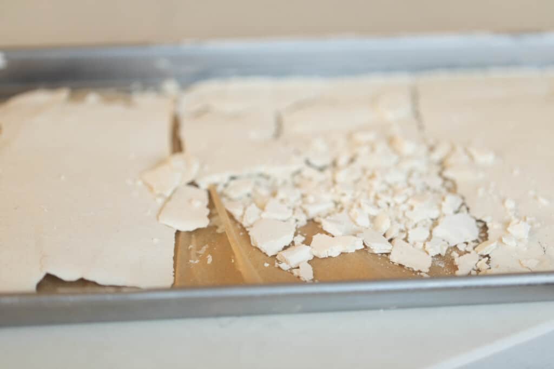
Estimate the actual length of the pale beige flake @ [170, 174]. ~3.0cm
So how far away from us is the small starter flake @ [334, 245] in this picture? ~41.6cm
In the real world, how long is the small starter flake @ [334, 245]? ~2.5cm
